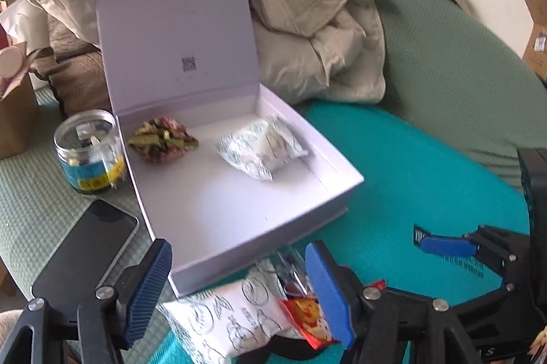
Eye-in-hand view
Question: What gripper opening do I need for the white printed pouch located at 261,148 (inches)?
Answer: roughly 3.4in

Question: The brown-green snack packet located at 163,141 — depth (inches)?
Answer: Estimated at 11.5in.

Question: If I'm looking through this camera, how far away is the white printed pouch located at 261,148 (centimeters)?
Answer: The depth is 30.3cm.

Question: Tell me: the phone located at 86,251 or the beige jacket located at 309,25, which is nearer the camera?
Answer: the phone

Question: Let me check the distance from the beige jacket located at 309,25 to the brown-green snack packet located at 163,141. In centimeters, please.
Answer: roughly 34.5cm

